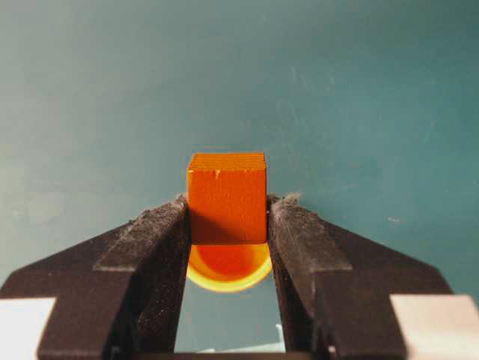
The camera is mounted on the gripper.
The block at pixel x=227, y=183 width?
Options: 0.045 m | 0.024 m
0.024 m

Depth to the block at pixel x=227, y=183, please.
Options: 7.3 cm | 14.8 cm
14.8 cm

